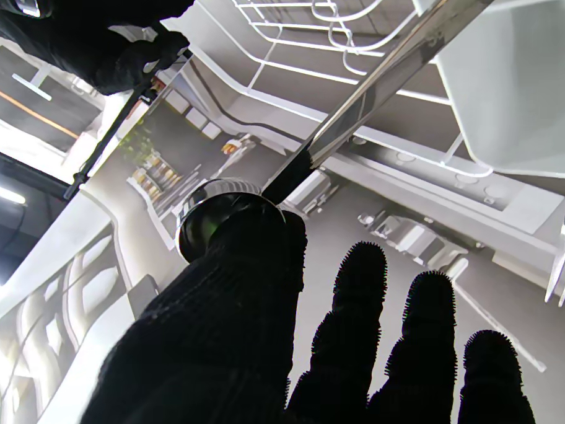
Let me know the depth of the point at <68, 174>. Tell me briefly.
The distance from the camera to the point at <68, 174> is 122.2 inches.
i need the depth for the point at <150, 255>
Tell me briefly.
In this image, the depth of the point at <150, 255> is roughly 26.0 inches.
In three-dimensional space, how far apart are the point at <485, 230> and the point at <81, 126>? Tell me briefly.
The real-world distance between the point at <485, 230> and the point at <81, 126> is approximately 128.3 inches.
